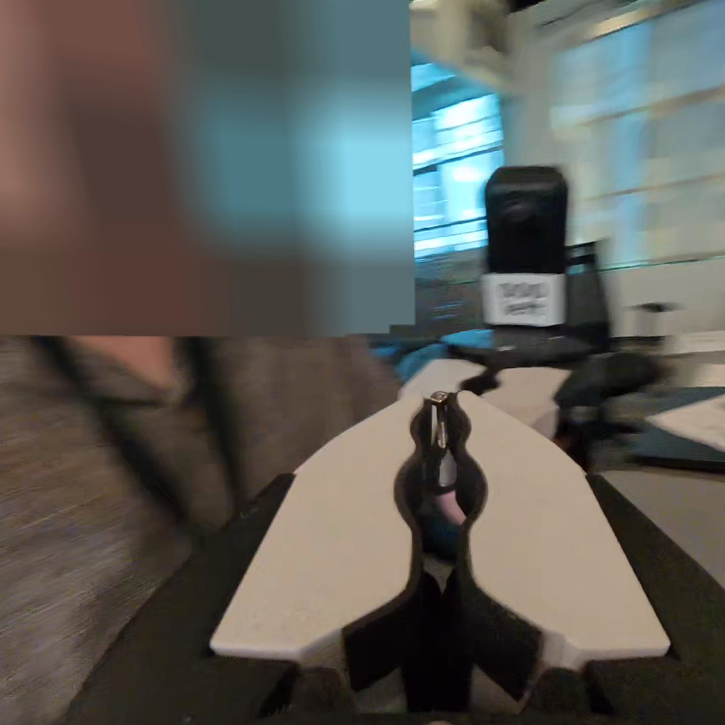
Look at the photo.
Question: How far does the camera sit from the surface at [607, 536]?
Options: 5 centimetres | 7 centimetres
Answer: 7 centimetres

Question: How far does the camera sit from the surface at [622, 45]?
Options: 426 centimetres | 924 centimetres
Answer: 426 centimetres

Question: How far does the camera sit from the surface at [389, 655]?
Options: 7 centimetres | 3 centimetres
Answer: 7 centimetres

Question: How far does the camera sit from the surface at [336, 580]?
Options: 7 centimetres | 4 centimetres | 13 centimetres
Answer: 7 centimetres

